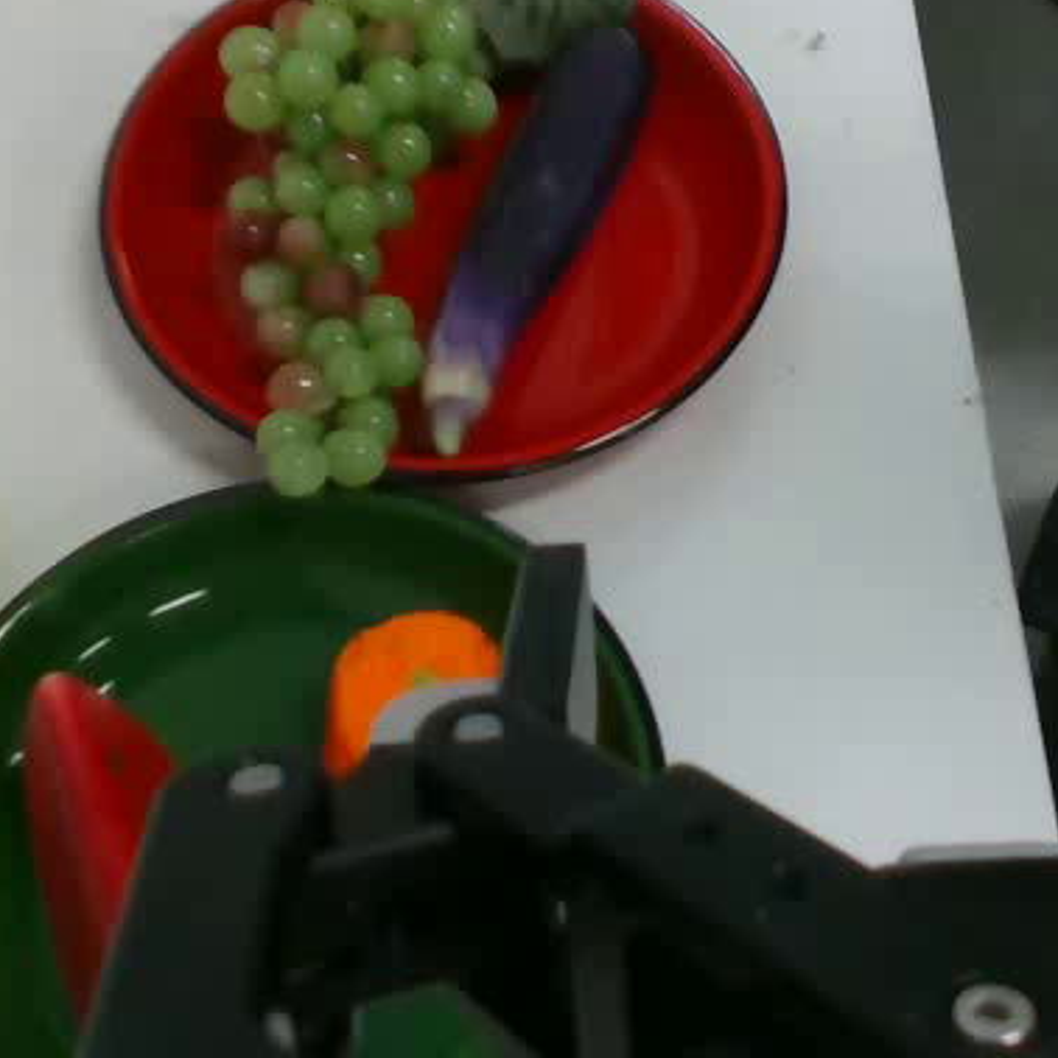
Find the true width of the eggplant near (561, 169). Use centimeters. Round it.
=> I'd say 3 cm.
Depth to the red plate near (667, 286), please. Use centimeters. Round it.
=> Around 62 cm.
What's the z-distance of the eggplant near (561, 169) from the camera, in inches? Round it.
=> Maybe 24 in.
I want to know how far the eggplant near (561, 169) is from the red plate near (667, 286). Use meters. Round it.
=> My estimate is 0.06 m.
